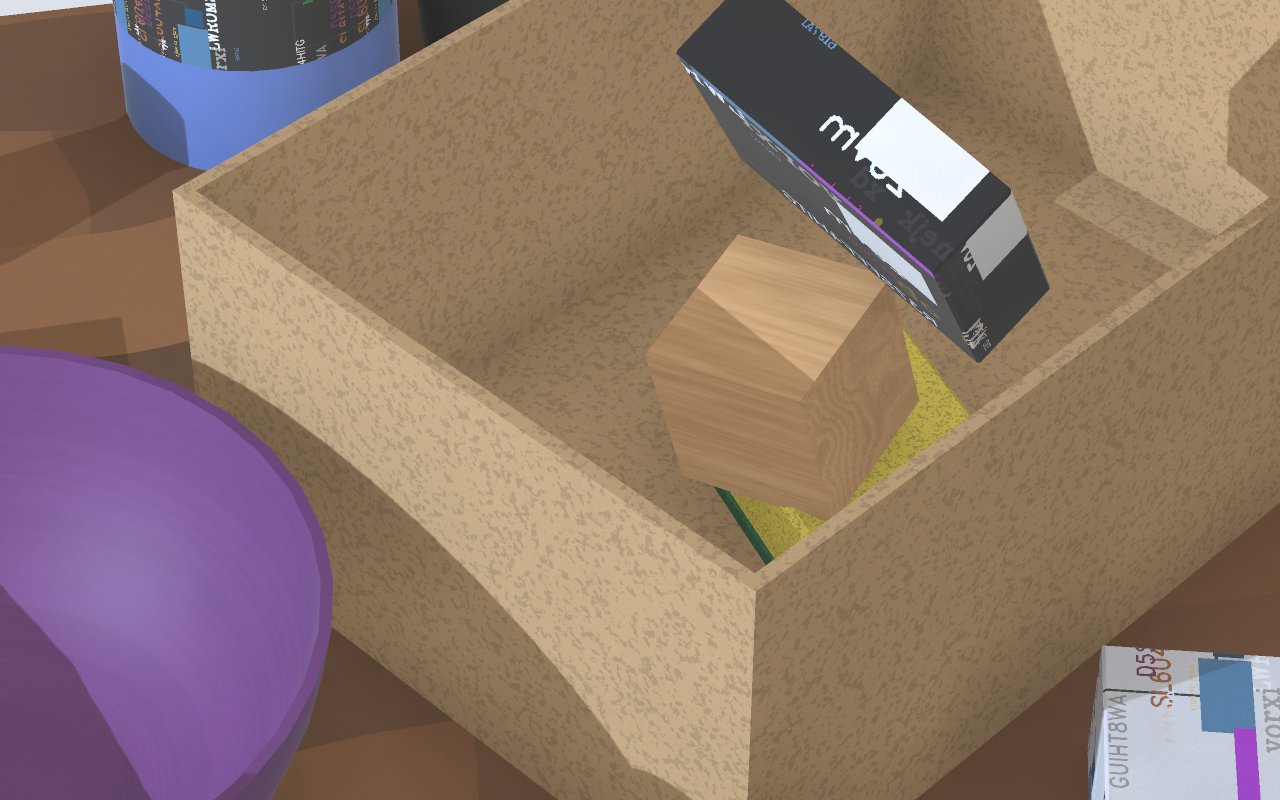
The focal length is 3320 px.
* **the box at 868,170 camera distance:** 78.5 cm.
* **the cube at 784,377 z distance from camera:** 83.9 cm.
* **pixel 99,2 distance from lens:** 150.9 cm.
* **pixel 949,95 depth value:** 105.6 cm.
* **lens-to-pixel 270,346 distance:** 83.2 cm.
* **distance camera to pixel 168,74:** 101.1 cm.
* **range to pixel 209,273:** 83.7 cm.
* **direct distance pixel 209,273–the box at 868,170:** 17.2 cm.
